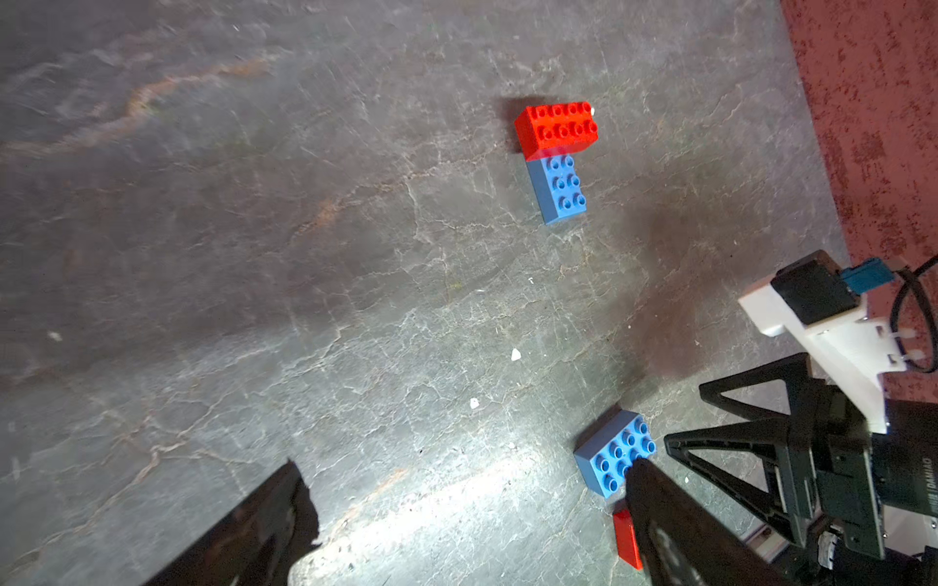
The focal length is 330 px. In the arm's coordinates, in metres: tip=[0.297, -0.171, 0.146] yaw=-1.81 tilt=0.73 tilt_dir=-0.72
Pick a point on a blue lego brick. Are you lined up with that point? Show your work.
Blue lego brick: at (620, 442)
Going straight down, the gripper lands at: (387, 405)
Offset right in the picture ≈ 0.183 m
Offset up in the picture ≈ -0.036 m
Picture right, in the arm's axes = (cos(yaw), sin(yaw)) = (cos(-1.81), sin(-1.81)) = (-0.237, -0.972)
Picture up, in the arm's axes = (-sin(yaw), cos(yaw)) = (0.972, -0.237)
Move = offset right × picture right + offset up × picture up = 0.183 × (-0.237, -0.972) + (-0.036) × (0.972, -0.237) = (-0.078, -0.169) m
Goal = tip + move = (0.297, -0.171) + (-0.078, -0.169) = (0.219, -0.340) m
Distance to move = √((-0.078)² + (-0.169)²) = 0.186 m
Lined up (within 0.02 m)? 0.186 ≥ 0.02, so no
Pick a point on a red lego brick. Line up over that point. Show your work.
Red lego brick: at (555, 129)
Going straight down, the gripper lands at: (387, 405)
Offset right in the picture ≈ 0.114 m
Offset up in the picture ≈ 0.190 m
Picture right, in the arm's axes = (cos(yaw), sin(yaw)) = (cos(-1.81), sin(-1.81)) = (-0.237, -0.972)
Picture up, in the arm's axes = (-sin(yaw), cos(yaw)) = (0.972, -0.237)
Move = offset right × picture right + offset up × picture up = 0.114 × (-0.237, -0.972) + 0.190 × (0.972, -0.237) = (0.158, -0.156) m
Goal = tip + move = (0.297, -0.171) + (0.158, -0.156) = (0.455, -0.327) m
Distance to move = √(0.158² + (-0.156)²) = 0.222 m
Lined up before moving (within 0.02 m)? 0.222 ≥ 0.02, so no
